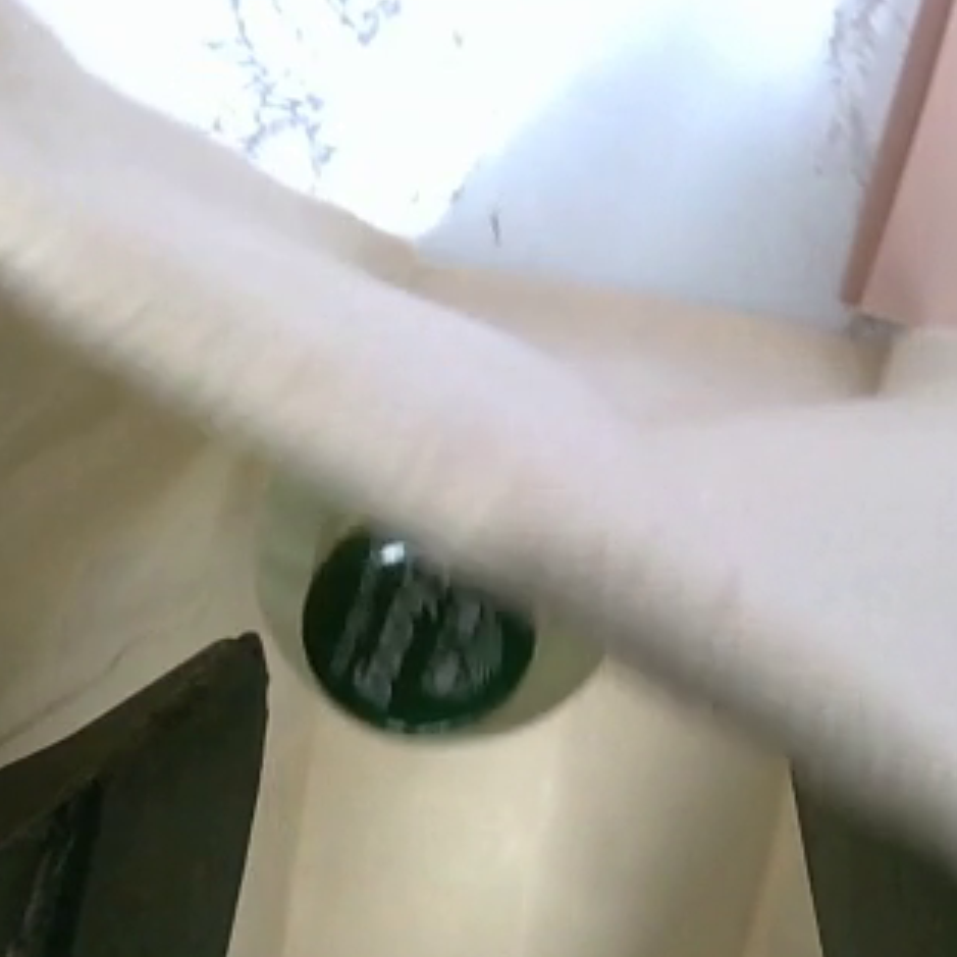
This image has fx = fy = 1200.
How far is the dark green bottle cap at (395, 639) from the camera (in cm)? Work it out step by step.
Real size ~ 2.5 cm
Endpoints: (310, 585), (498, 704)
Size in pixels = sqrt((498 - 310)**2 + (704 - 585)**2) = 222 px
Depth = focal length * real size / size in pixels = 1200 * 2.5 / 222 = 13.5 cm
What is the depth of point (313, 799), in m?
0.307
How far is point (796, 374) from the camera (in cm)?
29.7
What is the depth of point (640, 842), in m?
0.310
